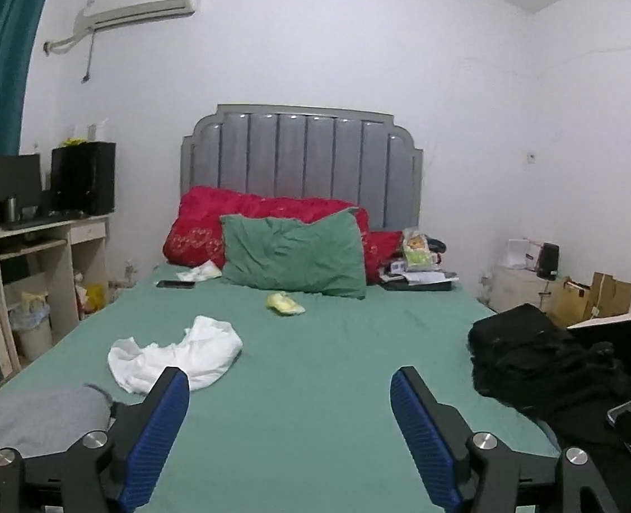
Question: Estimate how far from the lens the spot at (56, 166) is. In feet, please. Leave out the unit.
Answer: 5.5

Question: Out of the spot at (299, 229) and the spot at (242, 8), which is closer in?
Answer: spot at (299, 229)

Question: How much distance separates the camera from the spot at (455, 121)? In feet, please. Leave out the unit.
Answer: 7.0

Question: At what distance from the camera does the spot at (490, 28) appear? In feet, please. Leave out the unit.
Answer: 6.6

Question: Estimate the distance from the camera to the spot at (543, 302). In feet, please. Leave out the unit.
Answer: 6.6

Question: Give me the range from the camera to the spot at (225, 141). In feet, please. Leave out the unit.
Answer: 6.6

